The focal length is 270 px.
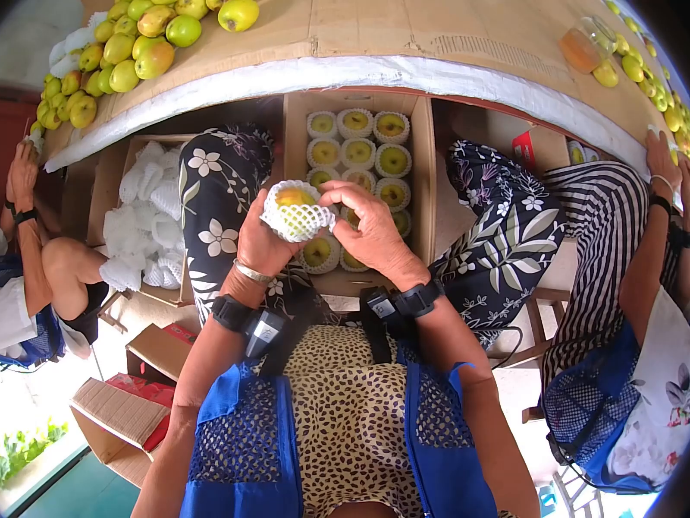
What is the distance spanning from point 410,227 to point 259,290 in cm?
42.7

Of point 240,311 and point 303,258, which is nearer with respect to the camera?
point 240,311

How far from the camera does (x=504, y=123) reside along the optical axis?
59.9cm

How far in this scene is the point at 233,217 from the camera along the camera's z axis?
0.311 metres

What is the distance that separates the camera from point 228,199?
0.988 feet

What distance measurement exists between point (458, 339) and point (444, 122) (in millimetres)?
532

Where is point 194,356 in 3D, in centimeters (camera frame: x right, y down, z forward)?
(-17.9, 11.6, 26.5)

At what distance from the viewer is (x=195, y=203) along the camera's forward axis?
28.7 cm

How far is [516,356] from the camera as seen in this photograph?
1.974ft

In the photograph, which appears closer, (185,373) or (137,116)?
(185,373)

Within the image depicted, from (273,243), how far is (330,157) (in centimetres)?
33.2

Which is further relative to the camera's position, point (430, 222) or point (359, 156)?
point (359, 156)

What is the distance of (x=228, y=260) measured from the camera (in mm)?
314

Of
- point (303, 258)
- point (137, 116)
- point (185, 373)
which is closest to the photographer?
point (185, 373)

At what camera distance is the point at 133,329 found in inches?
32.24

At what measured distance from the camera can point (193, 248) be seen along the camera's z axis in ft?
0.990

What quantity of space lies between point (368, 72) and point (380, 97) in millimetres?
258

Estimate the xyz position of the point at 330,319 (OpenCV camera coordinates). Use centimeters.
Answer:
(-2.1, 9.2, 39.6)

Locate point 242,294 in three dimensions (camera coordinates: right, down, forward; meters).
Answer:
(-0.121, 0.041, 0.295)

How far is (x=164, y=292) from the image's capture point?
0.538m

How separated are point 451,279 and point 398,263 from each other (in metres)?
0.102

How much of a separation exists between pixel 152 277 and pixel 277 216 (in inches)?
18.50

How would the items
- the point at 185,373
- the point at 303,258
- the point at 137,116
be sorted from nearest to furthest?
the point at 185,373 < the point at 137,116 < the point at 303,258
